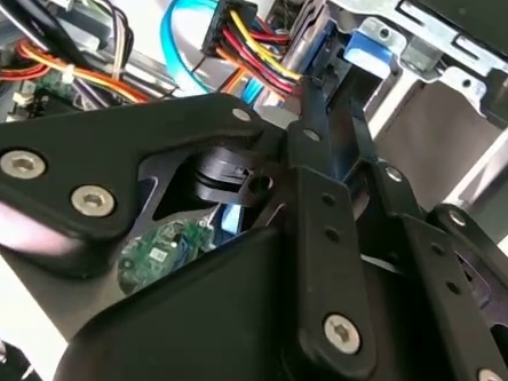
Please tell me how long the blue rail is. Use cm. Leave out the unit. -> 2
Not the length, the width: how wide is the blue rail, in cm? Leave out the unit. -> 1
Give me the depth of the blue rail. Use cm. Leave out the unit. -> 16
